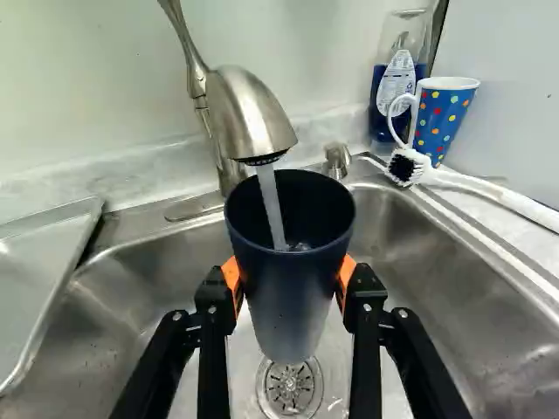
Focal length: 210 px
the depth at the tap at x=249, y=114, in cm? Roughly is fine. 13 cm
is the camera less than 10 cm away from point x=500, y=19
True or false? False
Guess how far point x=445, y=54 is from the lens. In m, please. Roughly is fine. 0.36 m
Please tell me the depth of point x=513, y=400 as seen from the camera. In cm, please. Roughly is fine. 23 cm
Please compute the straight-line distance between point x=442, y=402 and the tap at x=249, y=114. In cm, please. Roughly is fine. 17 cm
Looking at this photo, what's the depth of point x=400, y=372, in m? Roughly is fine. 0.11 m
